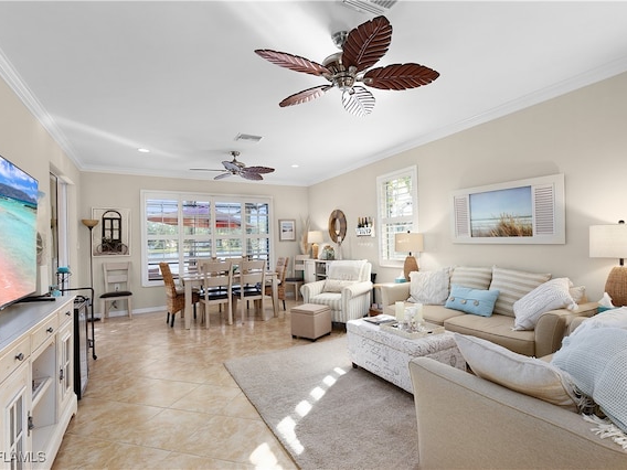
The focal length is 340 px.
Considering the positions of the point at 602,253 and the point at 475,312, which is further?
the point at 475,312

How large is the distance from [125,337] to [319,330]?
2778mm

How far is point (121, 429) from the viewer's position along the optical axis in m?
2.45

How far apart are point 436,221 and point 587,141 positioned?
1922mm

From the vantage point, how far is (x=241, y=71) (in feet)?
9.35

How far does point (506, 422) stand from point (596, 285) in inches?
101

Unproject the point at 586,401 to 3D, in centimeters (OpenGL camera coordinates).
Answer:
(100, -61, -121)

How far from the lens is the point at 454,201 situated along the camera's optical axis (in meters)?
4.35

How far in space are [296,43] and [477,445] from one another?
2629 mm

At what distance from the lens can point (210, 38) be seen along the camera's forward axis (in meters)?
2.38

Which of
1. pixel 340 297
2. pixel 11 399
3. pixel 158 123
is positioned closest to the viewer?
pixel 11 399

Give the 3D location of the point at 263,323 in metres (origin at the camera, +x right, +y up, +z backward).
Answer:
(-0.79, -1.40, -5.37)

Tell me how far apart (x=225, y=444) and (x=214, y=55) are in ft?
9.08

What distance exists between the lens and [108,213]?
6.30 meters

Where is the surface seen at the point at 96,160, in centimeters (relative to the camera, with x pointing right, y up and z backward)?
(-363, 125, -578)

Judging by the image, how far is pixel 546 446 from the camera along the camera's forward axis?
1.13 meters

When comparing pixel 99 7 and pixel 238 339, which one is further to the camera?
pixel 238 339

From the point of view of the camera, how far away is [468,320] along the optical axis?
3.25 metres

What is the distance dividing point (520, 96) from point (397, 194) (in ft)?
7.31

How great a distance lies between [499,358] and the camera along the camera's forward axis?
138 cm

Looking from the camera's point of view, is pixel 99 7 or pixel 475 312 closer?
pixel 99 7

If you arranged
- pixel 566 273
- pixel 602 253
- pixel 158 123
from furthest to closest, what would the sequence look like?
pixel 158 123
pixel 566 273
pixel 602 253

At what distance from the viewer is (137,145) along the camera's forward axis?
4950 mm
